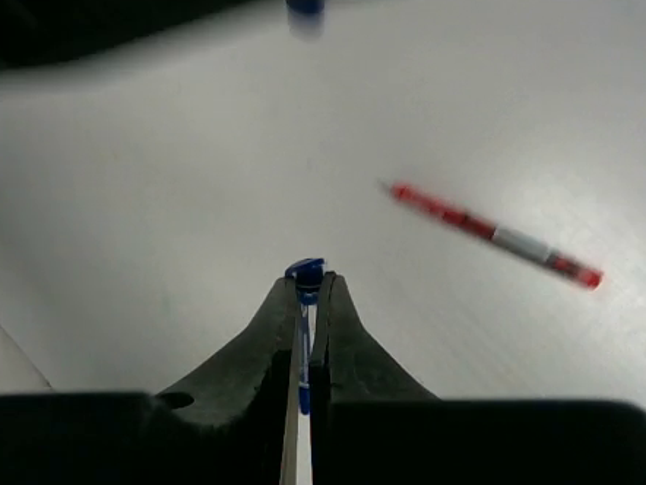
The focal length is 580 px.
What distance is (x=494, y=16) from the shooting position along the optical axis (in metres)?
0.311

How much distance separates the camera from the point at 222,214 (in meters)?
0.311

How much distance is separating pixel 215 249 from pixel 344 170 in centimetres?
8.0

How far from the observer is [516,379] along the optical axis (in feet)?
0.955

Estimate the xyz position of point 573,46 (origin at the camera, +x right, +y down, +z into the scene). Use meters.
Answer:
(0.136, -0.107, 0.306)

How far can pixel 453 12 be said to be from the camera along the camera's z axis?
0.313 m

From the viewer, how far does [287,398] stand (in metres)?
0.081

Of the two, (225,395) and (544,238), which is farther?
(544,238)

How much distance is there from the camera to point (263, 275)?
1.004ft

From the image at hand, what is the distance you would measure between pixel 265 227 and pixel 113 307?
9.1 cm

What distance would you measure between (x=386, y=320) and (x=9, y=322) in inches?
7.95

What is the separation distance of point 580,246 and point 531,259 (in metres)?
0.027

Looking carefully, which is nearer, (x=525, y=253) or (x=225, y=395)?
(x=225, y=395)

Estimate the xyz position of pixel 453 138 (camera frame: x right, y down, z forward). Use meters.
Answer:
(0.070, -0.056, 0.306)

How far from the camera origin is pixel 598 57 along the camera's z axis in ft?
0.997

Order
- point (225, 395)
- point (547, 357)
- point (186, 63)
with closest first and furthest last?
1. point (225, 395)
2. point (547, 357)
3. point (186, 63)

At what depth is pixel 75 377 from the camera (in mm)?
308

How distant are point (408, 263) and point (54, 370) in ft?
0.639

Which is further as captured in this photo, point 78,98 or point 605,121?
point 78,98

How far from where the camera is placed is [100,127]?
0.321 m

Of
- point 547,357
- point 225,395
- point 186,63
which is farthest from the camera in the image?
point 186,63

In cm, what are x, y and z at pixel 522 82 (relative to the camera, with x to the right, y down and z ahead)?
(10.8, -8.6, 30.6)

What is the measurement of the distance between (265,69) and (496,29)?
0.129 m
